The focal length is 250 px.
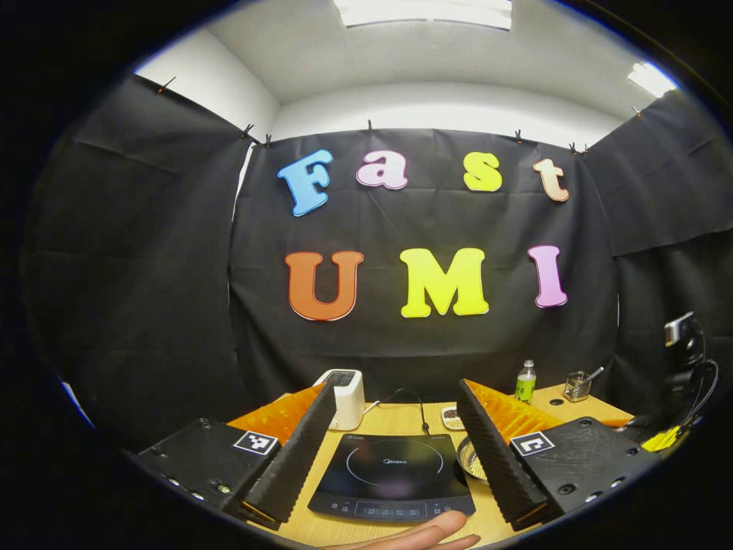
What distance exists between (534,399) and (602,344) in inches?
19.23

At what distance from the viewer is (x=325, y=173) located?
1059 mm

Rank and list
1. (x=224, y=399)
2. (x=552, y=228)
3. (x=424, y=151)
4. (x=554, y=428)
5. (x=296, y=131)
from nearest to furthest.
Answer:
(x=554, y=428) < (x=224, y=399) < (x=552, y=228) < (x=424, y=151) < (x=296, y=131)

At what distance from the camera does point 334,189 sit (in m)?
1.043

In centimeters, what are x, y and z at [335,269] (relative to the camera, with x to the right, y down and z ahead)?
(-12.4, -2.6, 96.8)

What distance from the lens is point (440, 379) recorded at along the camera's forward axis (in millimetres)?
824

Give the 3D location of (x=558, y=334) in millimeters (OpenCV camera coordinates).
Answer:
(776, 279, 744)

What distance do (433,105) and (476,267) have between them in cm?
124.4

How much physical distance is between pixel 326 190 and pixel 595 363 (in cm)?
149.9

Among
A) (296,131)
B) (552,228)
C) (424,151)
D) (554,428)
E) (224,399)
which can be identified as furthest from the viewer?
(296,131)

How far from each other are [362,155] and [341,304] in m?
0.802

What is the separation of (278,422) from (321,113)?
71.91 inches

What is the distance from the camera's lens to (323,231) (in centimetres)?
100.8

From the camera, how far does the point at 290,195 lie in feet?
3.488

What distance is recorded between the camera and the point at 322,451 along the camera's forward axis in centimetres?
43.9

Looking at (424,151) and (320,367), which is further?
(424,151)

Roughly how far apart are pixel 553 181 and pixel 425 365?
3.896 ft

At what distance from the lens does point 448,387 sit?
813mm

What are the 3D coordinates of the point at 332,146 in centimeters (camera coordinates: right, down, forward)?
(-20.1, -75.1, 109.8)

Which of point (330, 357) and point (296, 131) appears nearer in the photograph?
point (330, 357)

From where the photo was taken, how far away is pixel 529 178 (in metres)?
0.922

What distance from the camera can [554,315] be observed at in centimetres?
77.3
